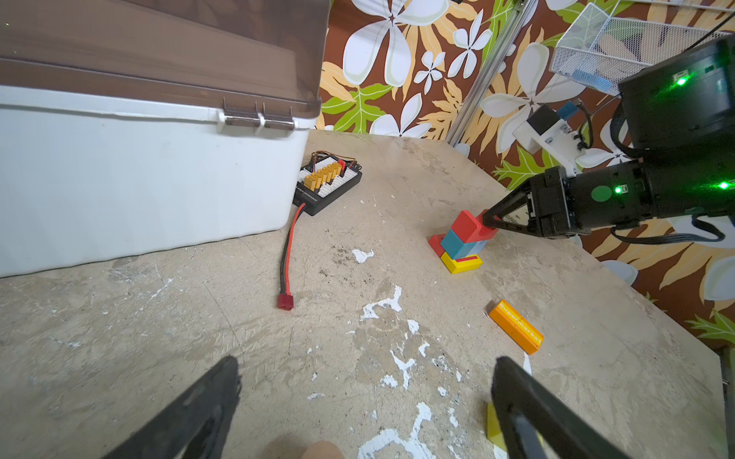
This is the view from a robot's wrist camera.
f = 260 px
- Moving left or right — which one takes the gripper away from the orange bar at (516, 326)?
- Left
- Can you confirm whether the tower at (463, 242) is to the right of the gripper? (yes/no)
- Yes
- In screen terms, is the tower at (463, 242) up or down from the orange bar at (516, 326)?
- Up
